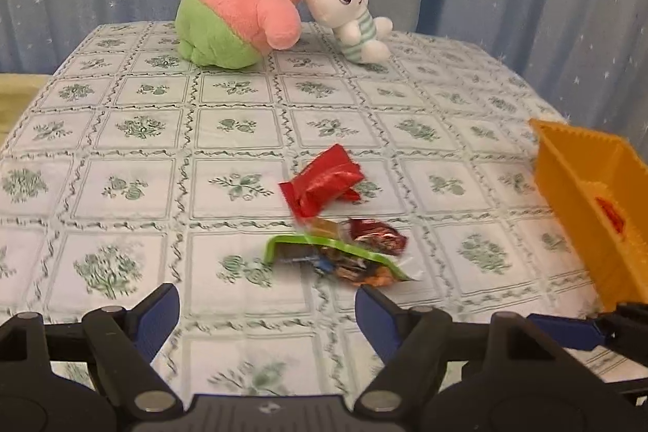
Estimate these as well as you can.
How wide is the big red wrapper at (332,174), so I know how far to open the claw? About 3.4 centimeters.
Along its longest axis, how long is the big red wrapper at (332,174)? 6.2 centimeters, roughly.
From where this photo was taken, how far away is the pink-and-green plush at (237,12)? Close to 42.1 centimeters.
